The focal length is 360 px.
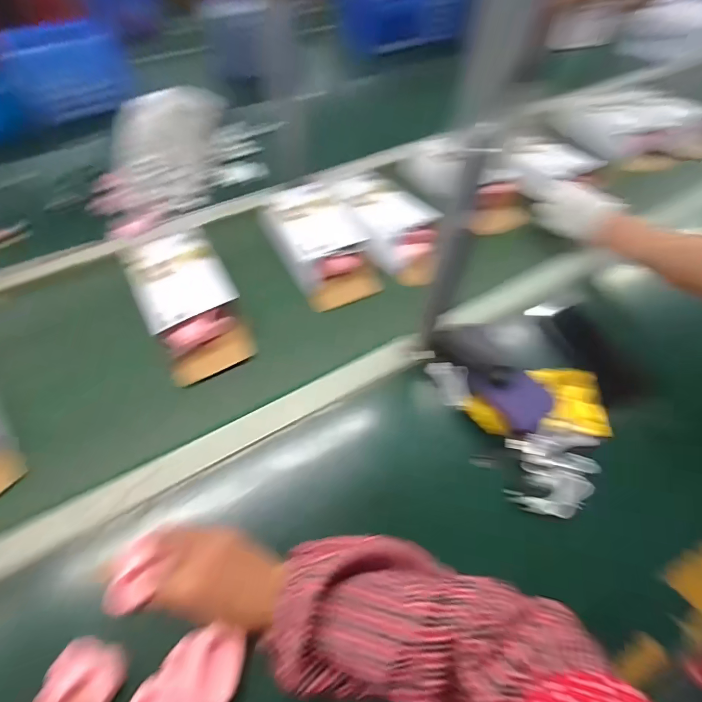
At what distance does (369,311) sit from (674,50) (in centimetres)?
114.4

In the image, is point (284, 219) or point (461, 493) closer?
point (284, 219)

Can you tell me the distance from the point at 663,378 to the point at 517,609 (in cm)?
54.0

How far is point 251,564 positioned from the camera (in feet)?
1.127

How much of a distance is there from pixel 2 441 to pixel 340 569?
0.430 metres

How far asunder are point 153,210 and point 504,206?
0.645 meters

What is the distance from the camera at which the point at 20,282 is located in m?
0.549

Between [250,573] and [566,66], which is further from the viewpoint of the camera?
[566,66]

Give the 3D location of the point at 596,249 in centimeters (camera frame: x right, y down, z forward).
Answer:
(43.2, -17.9, 64.1)

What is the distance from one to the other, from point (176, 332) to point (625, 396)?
75.6 cm

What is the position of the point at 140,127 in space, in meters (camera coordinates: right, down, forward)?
(-0.386, -0.409, 0.667)

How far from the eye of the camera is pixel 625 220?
1.952 ft

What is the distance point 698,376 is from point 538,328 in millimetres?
283

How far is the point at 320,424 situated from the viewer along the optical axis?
0.936 m

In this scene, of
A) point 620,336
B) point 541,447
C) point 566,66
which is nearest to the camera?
point 541,447

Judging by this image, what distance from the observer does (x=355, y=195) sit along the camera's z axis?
0.629 metres

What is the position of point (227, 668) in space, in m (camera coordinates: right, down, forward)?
(-0.109, 0.280, 0.322)

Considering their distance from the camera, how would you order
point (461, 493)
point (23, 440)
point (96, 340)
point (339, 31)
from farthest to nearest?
point (339, 31) → point (461, 493) → point (96, 340) → point (23, 440)

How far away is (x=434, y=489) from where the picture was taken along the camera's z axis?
792 millimetres

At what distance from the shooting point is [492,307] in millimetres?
562

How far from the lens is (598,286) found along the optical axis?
2.170ft

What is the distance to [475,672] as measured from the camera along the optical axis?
26.9 cm

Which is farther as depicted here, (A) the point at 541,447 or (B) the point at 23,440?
(B) the point at 23,440
